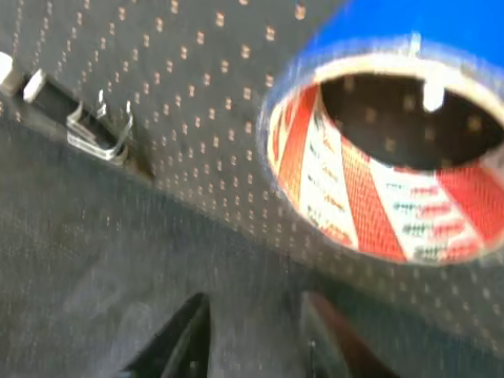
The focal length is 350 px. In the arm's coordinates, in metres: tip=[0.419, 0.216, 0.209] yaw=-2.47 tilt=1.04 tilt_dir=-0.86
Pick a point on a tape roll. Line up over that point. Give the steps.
Tape roll: pixel (410, 135)
Where the gripper would land: (271, 362)
Offset right in the image: about 0.063 m
Offset up in the image: about 0.071 m
Image right, in the arm's axes = (cos(yaw), sin(yaw)) = (cos(-2.47), sin(-2.47)) = (-0.783, -0.622)
Image up, in the arm's axes = (-sin(yaw), cos(yaw)) = (0.622, -0.783)
Move = offset right * image right + offset up * image up = 0.063 * (-0.783, -0.622) + 0.071 * (0.622, -0.783) = (-0.005, -0.095) m
New position = tip + move = (0.419, 0.216) + (-0.005, -0.095) = (0.414, 0.121) m
Length of the move = sqrt((-0.005)^2 + (-0.095)^2) = 0.095 m
Lined up to begin with (within 0.02 m)? 0.095 >= 0.02, so no
